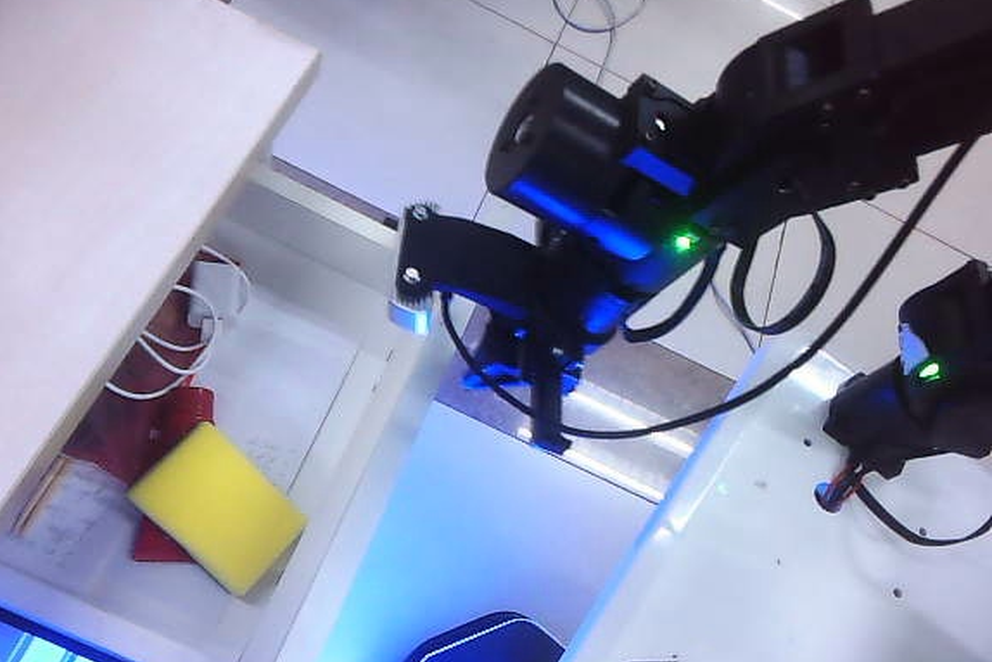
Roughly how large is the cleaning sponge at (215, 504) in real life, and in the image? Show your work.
Physical size ≈ 10.2 cm
Edge pixels: (166, 456), (273, 562)
Apparent size = √((273 - 166)² + (562 - 456)²) = 151 px
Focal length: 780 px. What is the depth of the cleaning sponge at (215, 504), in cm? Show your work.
Depth = focal length · physical size / apparent size = 780 · 10.2 / 151 = 52.7 cm
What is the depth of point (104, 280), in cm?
44.3
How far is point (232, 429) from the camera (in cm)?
59.5
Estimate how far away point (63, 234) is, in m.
0.45
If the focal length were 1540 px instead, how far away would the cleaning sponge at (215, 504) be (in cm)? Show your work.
Depth = focal length · physical size / apparent size = 1540 · 10.2 / 151 = 104.0 cm
